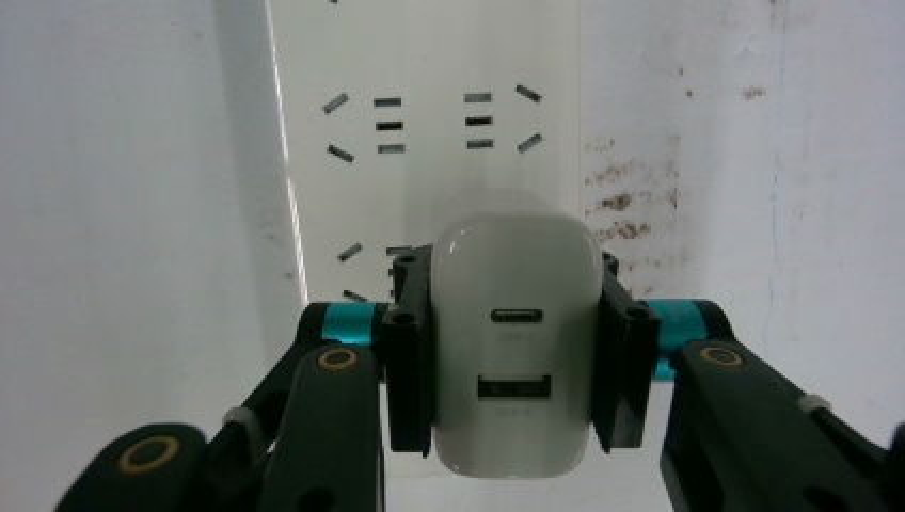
**Give me the width of the white USB charger, please. [centimetres]**
2.9 centimetres

